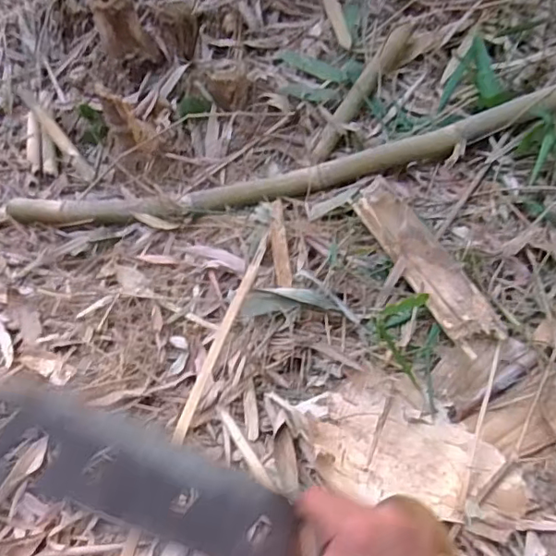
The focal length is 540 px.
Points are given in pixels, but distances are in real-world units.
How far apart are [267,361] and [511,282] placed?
1.750 ft

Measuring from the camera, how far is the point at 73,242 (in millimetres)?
1388

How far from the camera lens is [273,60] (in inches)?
63.60

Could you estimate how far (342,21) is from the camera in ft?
5.429

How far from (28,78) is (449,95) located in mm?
1440

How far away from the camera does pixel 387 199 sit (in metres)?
1.308

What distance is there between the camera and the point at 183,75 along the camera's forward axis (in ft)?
5.174

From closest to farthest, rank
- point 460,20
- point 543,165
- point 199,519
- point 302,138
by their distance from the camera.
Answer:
1. point 199,519
2. point 543,165
3. point 302,138
4. point 460,20

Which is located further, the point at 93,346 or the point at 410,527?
the point at 93,346

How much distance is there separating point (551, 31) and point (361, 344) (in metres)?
1.311

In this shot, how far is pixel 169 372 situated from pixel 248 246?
341mm

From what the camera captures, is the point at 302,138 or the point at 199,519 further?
the point at 302,138

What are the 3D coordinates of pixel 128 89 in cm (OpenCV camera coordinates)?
(-45.6, -57.7, 165.7)

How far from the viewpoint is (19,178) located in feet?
5.255

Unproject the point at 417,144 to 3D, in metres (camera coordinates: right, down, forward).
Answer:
(0.358, -0.341, 1.385)

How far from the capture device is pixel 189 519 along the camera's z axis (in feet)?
0.964

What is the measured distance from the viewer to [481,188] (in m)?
1.286

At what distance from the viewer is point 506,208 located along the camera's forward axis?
1.225 meters

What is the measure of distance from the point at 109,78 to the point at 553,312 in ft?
4.529

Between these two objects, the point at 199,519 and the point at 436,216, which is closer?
the point at 199,519

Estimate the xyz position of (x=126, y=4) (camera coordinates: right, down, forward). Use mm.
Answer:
(-429, -773, 1529)

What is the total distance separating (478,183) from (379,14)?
0.721 m

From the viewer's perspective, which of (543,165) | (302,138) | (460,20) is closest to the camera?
(543,165)
